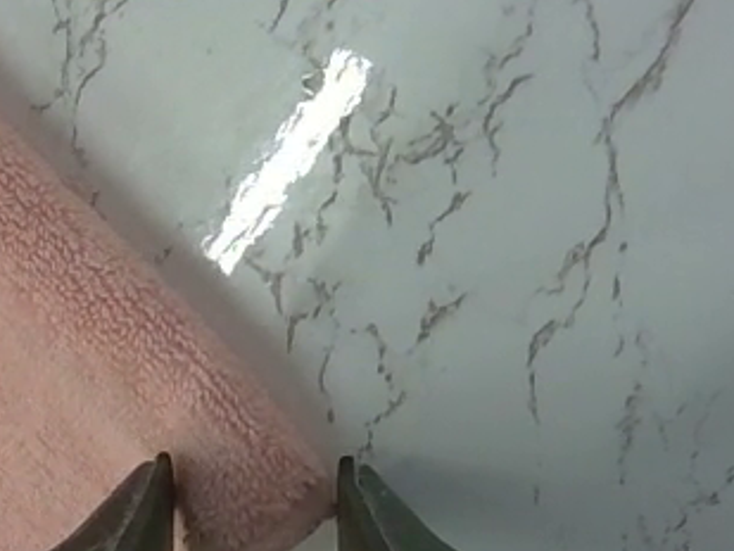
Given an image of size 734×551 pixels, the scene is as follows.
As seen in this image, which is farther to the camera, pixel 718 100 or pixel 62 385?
pixel 62 385

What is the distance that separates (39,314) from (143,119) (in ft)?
0.12

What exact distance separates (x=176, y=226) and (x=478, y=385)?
2.24 inches

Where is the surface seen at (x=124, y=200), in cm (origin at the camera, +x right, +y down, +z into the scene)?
(-4.2, -1.3, 16.0)

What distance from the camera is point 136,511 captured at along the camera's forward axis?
0.12m

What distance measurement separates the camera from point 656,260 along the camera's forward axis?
133 millimetres

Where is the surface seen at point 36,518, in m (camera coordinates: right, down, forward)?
(-0.060, 0.044, 0.160)

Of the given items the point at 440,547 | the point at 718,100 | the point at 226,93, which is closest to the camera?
the point at 440,547

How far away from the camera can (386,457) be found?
0.15 metres

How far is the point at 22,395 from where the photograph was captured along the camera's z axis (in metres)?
0.16

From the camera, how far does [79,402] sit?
154mm

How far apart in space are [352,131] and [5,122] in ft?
0.22

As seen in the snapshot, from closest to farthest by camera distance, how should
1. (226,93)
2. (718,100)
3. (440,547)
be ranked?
(440,547) → (718,100) → (226,93)

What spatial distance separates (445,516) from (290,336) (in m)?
0.04

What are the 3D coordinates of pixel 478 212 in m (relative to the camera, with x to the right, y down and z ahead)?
(0.016, -0.009, 0.140)

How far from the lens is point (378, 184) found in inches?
5.69

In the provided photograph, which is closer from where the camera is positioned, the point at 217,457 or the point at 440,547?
the point at 440,547

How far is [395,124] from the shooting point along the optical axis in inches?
5.62

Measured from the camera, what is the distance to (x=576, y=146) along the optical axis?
0.14 m

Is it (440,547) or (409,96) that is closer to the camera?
(440,547)

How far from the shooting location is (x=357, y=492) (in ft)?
0.44

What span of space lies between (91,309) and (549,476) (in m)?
0.08

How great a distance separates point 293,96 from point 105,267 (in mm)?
42
